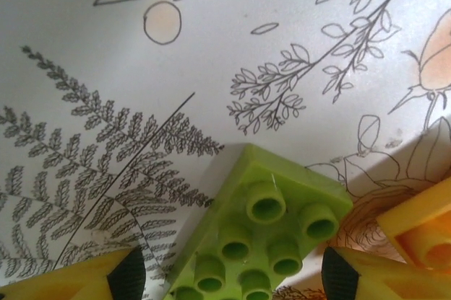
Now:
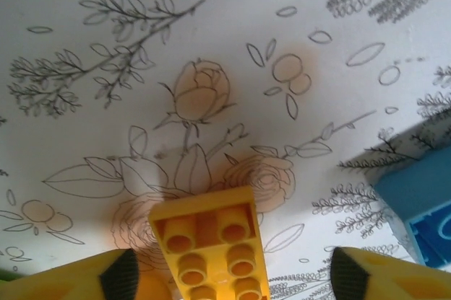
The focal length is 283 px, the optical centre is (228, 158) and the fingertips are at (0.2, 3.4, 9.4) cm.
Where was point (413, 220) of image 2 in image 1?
out of view
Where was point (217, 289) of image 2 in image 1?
out of view
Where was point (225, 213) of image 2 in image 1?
out of view
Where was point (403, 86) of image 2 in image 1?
out of view
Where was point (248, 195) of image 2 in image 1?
out of view
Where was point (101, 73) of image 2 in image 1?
[332, 61]
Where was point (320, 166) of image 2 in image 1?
out of view
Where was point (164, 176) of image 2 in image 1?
[395, 167]
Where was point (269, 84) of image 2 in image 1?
out of view
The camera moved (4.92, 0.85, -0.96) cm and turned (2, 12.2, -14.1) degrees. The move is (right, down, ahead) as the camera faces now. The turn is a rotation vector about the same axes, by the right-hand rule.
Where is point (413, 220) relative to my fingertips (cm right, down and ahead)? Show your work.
In image 1: out of view, so can't triangulate
Depth ≈ 8.4 cm
Right of the camera = (x − centre x) × depth / focal length = (413 − 228) × 8.4 / 283 = 5.5 cm
Down from the camera = (y − centre y) × depth / focal length = (220 − 158) × 8.4 / 283 = 1.8 cm
From the fingertips = (right, down, depth) − fingertips = (5.5, 1.8, 8.4) − (0.2, 3.4, 9.4) = (5.3, -1.6, -1.0) cm
Between the fingers? no
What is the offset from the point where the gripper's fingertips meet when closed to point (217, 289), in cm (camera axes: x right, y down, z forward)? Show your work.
In image 1: out of view, so can't triangulate
Depth ≈ 10.0 cm
Right of the camera = (x − centre x) × depth / focal length = (217 − 228) × 10.0 / 283 = -0.4 cm
Down from the camera = (y − centre y) × depth / focal length = (289 − 158) × 10.0 / 283 = 4.6 cm
From the fingertips = (right, down, depth) − fingertips = (-0.4, 4.6, 10.0) − (0.2, 3.4, 9.4) = (-0.6, 1.2, 0.6) cm
Between the fingers? maybe
